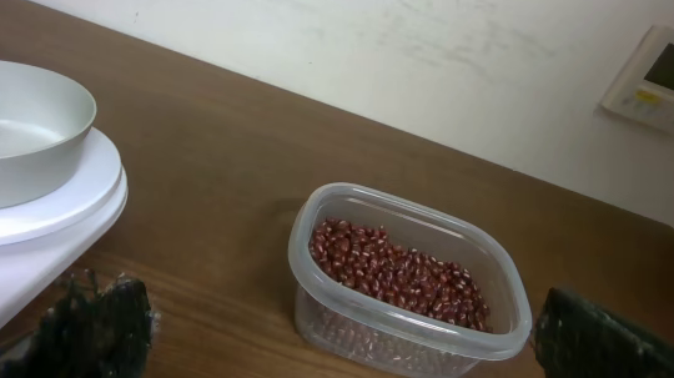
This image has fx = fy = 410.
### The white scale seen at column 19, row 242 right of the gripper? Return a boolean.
false

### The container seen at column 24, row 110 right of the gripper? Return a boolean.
false

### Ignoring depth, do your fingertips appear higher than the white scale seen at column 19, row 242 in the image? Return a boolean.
false

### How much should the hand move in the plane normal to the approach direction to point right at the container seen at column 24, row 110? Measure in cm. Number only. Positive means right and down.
(-23.9, 2.1)

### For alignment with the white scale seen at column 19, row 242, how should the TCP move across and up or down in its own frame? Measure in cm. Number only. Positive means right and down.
(-19.8, 7.6)

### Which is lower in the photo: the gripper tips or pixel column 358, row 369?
pixel column 358, row 369

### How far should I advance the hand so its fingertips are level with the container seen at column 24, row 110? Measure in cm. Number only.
20.6

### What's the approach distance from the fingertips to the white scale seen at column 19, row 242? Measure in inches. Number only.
4.8

